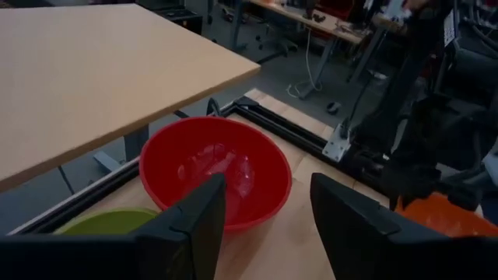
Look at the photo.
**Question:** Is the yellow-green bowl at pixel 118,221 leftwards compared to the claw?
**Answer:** Yes.

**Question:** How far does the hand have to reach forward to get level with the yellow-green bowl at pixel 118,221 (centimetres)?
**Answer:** 19.6 centimetres.

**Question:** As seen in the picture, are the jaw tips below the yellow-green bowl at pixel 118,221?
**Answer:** No.

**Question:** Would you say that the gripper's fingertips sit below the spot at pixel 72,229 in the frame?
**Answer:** No.

